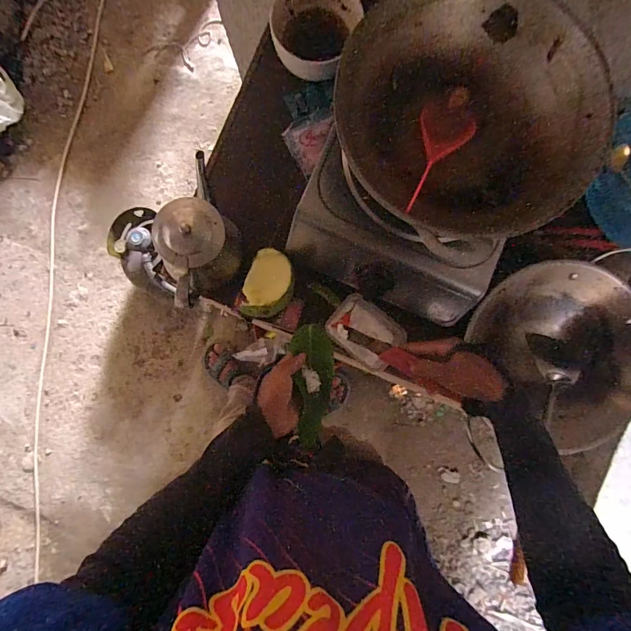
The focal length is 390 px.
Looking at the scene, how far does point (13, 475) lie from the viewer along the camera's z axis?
1.349 m

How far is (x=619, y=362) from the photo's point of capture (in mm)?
588

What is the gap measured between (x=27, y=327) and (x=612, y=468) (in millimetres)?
1931

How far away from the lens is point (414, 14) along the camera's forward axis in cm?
47.0

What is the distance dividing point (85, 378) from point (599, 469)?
164.8 cm

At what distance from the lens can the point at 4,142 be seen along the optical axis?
131.3cm

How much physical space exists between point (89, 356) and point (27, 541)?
27.24 inches

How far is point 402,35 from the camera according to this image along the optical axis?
1.572 ft

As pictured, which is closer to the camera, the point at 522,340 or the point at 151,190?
the point at 522,340

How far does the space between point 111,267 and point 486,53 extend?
1.272 m

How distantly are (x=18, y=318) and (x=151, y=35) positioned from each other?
111.6cm

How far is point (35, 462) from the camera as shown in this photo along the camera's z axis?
1.343 metres

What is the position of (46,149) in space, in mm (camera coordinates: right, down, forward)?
(-957, -589, 1364)

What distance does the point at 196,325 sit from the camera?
135.9 cm

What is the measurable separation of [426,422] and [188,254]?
1.147 meters

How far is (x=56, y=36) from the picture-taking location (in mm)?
1357

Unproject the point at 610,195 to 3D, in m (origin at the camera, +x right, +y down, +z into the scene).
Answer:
(0.447, -0.182, 0.604)

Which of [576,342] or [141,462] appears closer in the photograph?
[576,342]

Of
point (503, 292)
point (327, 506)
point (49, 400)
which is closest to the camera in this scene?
point (327, 506)

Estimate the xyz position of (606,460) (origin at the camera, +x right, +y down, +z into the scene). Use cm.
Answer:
(83.0, 41.3, 113.6)

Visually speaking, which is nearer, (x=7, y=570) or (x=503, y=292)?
(x=503, y=292)

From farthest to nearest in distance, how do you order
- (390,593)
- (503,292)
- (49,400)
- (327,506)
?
(49,400), (503,292), (327,506), (390,593)

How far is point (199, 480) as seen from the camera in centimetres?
42.0
